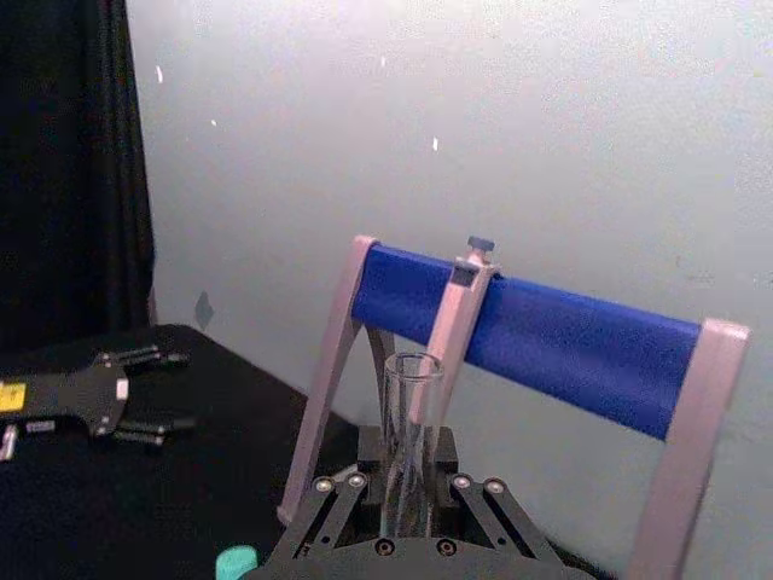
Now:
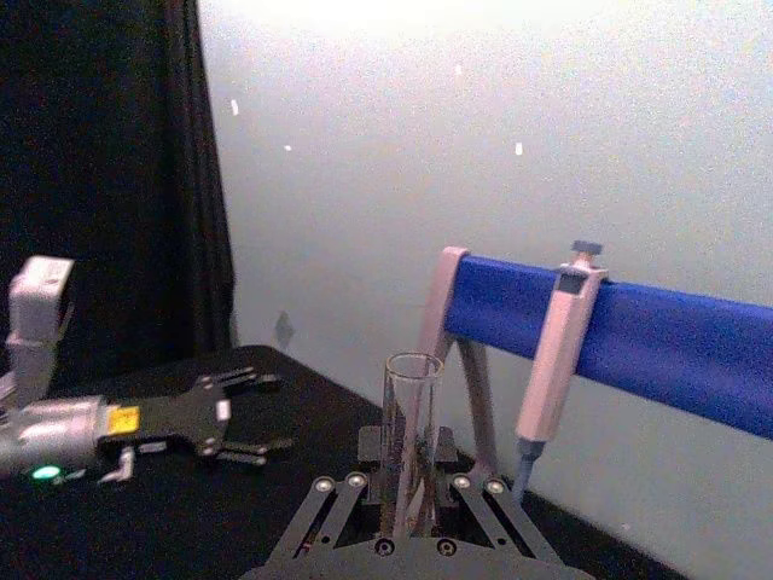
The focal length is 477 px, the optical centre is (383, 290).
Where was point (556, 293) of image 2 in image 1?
[449, 284]
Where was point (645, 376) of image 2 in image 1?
[524, 365]
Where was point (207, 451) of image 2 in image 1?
[100, 430]
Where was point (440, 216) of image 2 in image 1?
[360, 204]
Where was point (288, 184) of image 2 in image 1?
[212, 160]
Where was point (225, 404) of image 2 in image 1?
[124, 383]
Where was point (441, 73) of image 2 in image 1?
[367, 62]
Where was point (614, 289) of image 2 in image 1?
[504, 284]
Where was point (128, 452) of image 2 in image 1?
[11, 431]
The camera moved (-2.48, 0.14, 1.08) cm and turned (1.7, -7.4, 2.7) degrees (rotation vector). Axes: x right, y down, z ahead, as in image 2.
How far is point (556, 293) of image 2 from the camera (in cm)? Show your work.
Match in image 1: (449, 284)
Lens distortion: small
Corrected for the turn = (449, 284) rotated by (-1.7, 7.4, -2.7) degrees = (513, 294)
Disparity in x = 513 - 556 = -43 px
Pixels from centre = 513 - 383 = 130 px
Depth = (focal length × move right - pixels from centre × move ahead) / disparity = (477 × (-2.48) - 130 × 1.08) / (-43) = (-1182.96 - 140.4) / (-43) = -1323.36 / (-43) = 30.8 cm
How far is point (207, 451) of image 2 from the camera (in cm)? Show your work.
Match in image 1: (100, 430)
Lens distortion: small
Corrected for the turn = (100, 430) rotated by (-1.7, 7.4, -2.7) degrees = (182, 447)
Disparity in x = 182 - 207 = -25 px
Pixels from centre = 182 - 383 = -201 px
Depth = (focal length × move right - pixels from centre × move ahead) / disparity = (477 × (-2.48) - (-201) × 1.08) / (-25) = (-1182.96 - (-217.08)) / (-25) = -965.88 / (-25) = 38.6 cm
